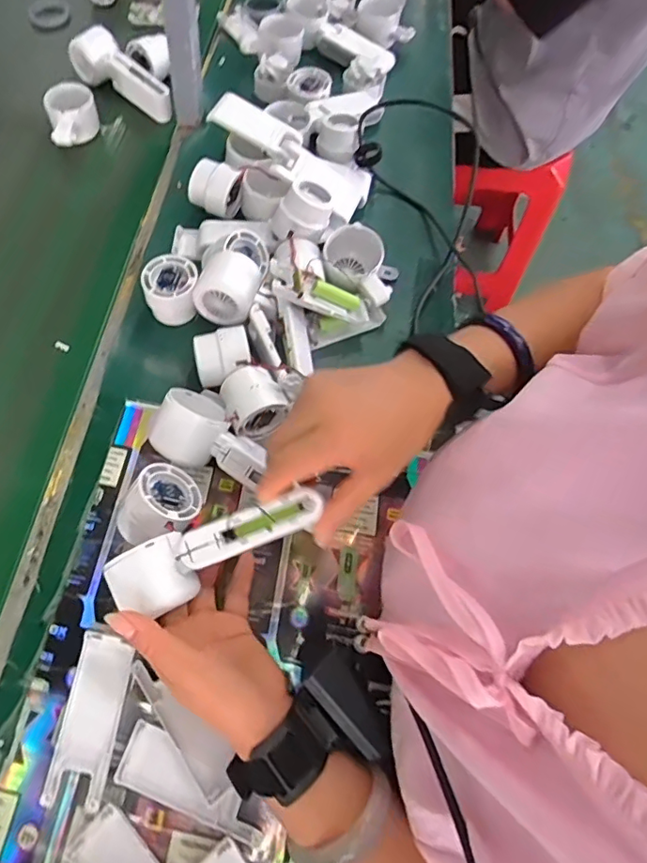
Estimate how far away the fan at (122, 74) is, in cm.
70.3
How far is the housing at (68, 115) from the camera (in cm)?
66.8
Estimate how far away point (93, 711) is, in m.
0.372
